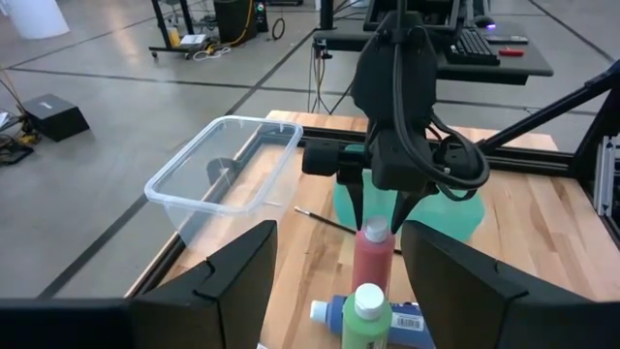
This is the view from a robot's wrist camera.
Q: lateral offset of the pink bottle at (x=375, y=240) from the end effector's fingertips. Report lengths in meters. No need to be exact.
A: Right by 0.06 metres.
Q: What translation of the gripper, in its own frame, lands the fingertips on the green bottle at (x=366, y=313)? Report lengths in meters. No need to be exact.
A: Right by 0.04 metres; down by 0.16 metres; forward by 0.13 metres.
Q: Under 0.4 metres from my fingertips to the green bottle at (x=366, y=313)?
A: Yes.
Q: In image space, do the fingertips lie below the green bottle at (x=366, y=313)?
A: No.
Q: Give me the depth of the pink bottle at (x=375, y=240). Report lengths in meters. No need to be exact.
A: 0.37 metres.
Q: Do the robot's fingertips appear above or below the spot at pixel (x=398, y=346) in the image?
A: Above.
